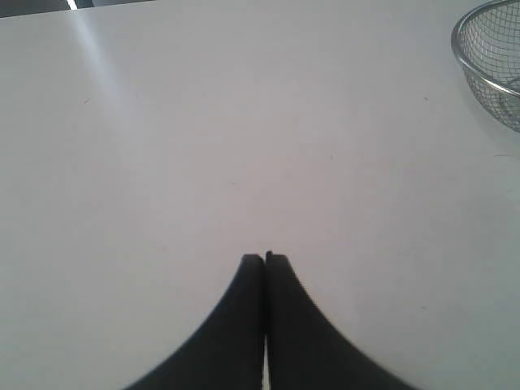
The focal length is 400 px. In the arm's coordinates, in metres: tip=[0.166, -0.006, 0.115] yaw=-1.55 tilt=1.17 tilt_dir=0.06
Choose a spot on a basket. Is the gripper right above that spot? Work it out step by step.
Basket: at (486, 36)
Where the gripper would land: below the picture
Error right in the picture ≈ 0.207 m
Error up in the picture ≈ 0.306 m
Picture right, in the arm's axes = (cos(yaw), sin(yaw)) = (cos(-1.55), sin(-1.55)) = (0.021, -1.000)
Picture up, in the arm's axes = (-sin(yaw), cos(yaw)) = (1.000, 0.021)
Move = error right · picture right + error up · picture up = 0.207 · (0.021, -1.000) + 0.306 · (1.000, 0.021) = (0.310, -0.201) m
Goal = tip + move = (0.166, -0.006) + (0.310, -0.201) = (0.476, -0.207) m
Length of the move = √(0.310² + (-0.201)²) = 0.369 m
Lined up (within 0.02 m)? 0.369 ≥ 0.02, so no
